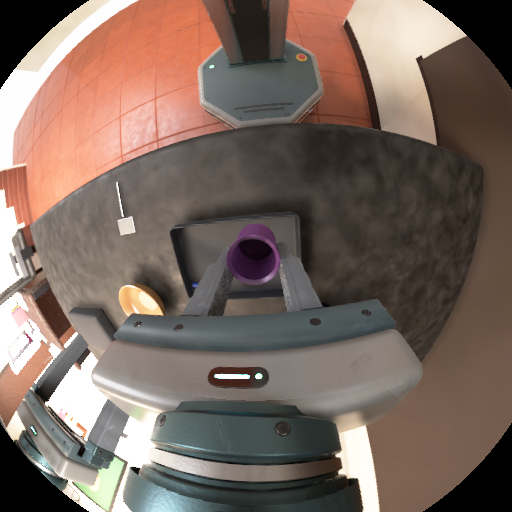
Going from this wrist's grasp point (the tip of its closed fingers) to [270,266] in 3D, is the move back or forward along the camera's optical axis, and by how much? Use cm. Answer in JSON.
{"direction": "back", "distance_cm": 2.9}

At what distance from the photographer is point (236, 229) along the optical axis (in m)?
0.309

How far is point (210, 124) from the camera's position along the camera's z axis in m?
0.831

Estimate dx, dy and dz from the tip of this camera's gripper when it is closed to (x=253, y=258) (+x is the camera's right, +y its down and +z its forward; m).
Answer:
(-0.003, 0.005, 0.003)

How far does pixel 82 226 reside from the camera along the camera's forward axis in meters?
0.337

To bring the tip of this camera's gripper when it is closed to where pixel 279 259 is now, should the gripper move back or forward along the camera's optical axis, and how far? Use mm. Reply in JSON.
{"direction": "back", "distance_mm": 50}

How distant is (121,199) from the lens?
305 millimetres

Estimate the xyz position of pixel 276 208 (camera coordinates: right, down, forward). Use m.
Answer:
(0.034, -0.079, 0.298)

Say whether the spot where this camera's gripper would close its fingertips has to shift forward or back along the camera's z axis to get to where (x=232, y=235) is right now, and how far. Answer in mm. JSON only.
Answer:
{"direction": "forward", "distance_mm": 106}

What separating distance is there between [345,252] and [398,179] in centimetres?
18.2

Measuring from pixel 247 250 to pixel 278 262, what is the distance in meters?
0.057

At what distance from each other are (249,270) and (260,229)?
0.140 feet

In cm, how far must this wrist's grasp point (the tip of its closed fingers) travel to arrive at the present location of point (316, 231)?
15.1

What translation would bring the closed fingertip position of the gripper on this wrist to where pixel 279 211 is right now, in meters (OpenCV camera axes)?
(0.039, -0.072, 0.091)

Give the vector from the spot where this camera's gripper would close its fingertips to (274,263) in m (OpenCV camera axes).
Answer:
(0.017, 0.009, -0.038)

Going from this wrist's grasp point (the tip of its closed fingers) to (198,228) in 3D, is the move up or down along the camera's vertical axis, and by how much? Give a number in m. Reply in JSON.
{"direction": "up", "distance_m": 0.047}

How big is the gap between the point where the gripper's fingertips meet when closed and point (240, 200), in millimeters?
129

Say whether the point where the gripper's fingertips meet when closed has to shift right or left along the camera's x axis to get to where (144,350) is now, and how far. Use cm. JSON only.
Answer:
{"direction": "left", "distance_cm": 4.4}

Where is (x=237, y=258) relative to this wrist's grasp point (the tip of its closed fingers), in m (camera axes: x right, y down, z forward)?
(-0.019, 0.004, -0.020)

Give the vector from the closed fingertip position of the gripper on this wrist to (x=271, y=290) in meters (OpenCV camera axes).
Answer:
(0.030, 0.068, 0.140)
